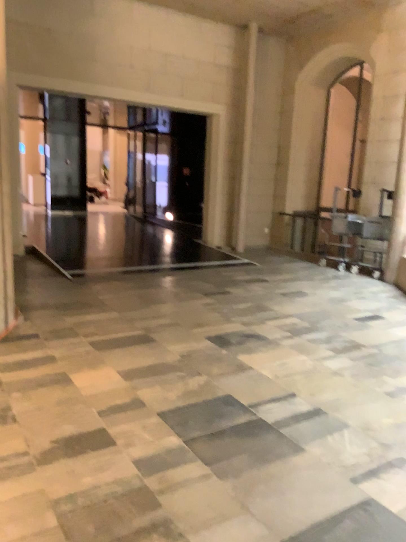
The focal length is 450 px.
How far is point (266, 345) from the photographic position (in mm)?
4254

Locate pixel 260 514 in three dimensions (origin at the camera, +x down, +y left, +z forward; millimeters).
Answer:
(1131, -260, 2070)

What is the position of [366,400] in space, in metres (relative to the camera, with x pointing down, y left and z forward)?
(0.95, -1.17, 3.24)

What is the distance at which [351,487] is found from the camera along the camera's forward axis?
2295 millimetres

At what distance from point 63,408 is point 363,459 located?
1.88 meters

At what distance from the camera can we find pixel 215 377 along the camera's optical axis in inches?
138

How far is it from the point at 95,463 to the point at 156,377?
43.9 inches

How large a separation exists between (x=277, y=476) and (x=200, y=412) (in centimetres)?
74

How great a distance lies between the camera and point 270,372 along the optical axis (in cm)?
364

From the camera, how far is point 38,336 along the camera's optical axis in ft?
13.7

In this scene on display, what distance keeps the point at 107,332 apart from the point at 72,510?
2396 millimetres

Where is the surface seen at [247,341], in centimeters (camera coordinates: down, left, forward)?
(69, -42, 434)

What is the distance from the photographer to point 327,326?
16.1 feet

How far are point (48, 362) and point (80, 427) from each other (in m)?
1.08

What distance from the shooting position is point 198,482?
2.27m

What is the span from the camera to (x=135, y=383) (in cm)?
334

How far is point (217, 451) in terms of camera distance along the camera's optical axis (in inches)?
100
